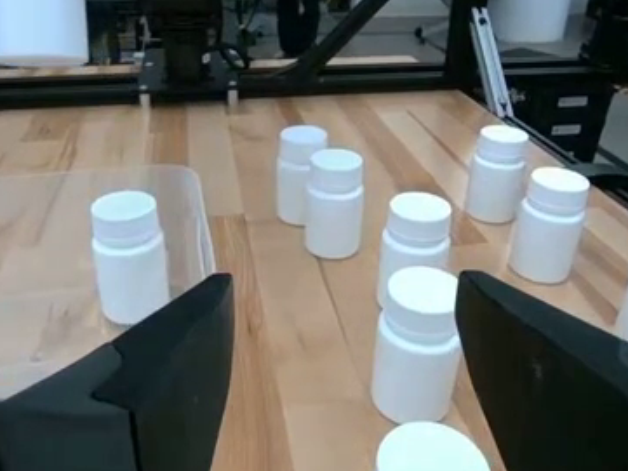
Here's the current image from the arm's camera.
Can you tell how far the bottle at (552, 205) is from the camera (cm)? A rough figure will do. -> The bottle at (552, 205) sits about 35 centimeters away.
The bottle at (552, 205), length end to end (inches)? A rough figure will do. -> around 3 inches
